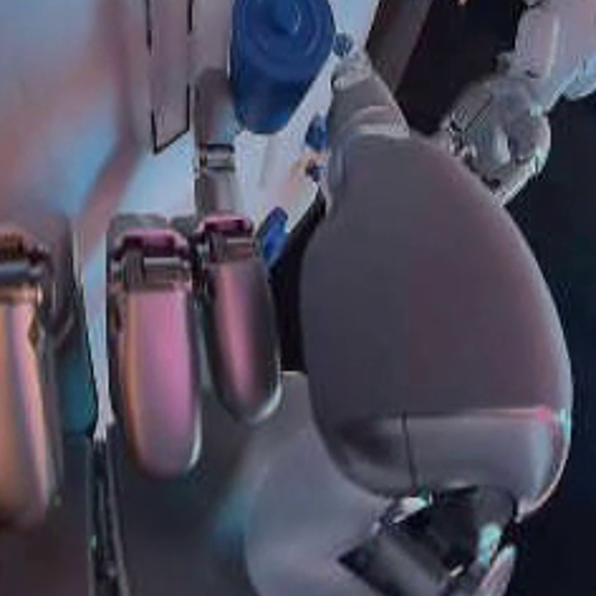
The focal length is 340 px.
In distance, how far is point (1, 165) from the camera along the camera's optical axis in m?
0.072

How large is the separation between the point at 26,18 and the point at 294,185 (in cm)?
29.7

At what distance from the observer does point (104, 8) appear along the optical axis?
72 mm

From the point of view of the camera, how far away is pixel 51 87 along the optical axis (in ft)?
0.240

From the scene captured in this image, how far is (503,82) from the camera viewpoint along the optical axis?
0.893 ft

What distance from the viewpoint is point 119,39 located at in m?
0.083

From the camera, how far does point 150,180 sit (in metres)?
0.140

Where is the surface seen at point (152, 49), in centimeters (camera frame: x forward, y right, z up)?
(8.4, -4.4, 5.8)

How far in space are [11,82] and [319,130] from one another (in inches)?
9.14

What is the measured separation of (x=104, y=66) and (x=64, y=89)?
0.049 feet

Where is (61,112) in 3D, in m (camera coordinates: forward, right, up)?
(0.081, -0.073, 0.041)

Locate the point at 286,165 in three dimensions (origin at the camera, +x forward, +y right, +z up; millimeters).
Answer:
(283, -9, 91)

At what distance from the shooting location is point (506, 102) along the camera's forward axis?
0.270 meters

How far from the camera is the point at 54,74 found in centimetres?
7.1

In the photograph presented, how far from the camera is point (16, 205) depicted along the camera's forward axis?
0.278ft
